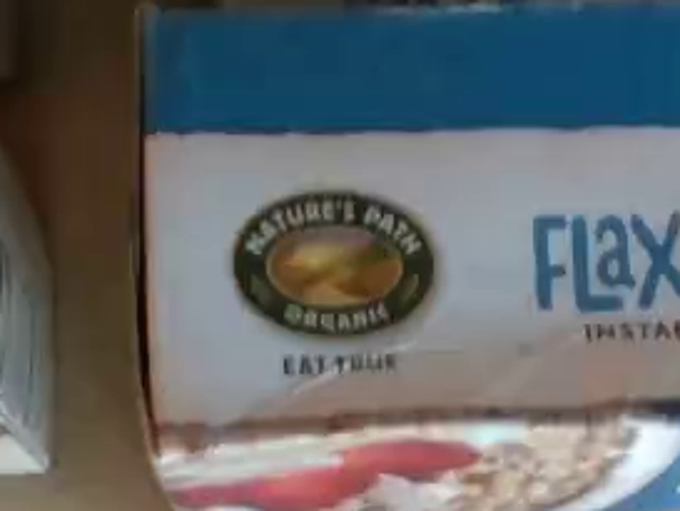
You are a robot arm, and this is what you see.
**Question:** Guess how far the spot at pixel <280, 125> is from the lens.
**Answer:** Approximately 0.215 metres

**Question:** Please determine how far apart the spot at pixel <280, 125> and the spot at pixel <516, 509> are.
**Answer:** Approximately 0.089 metres

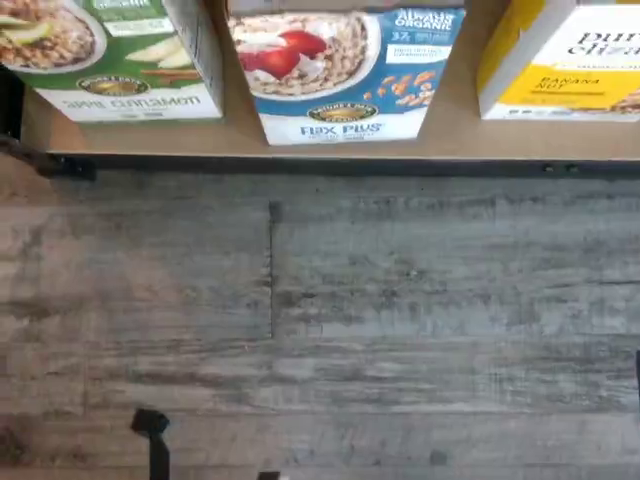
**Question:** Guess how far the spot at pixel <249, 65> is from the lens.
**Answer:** Approximately 0.356 metres

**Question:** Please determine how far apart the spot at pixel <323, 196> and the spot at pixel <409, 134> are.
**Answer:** Approximately 0.125 metres

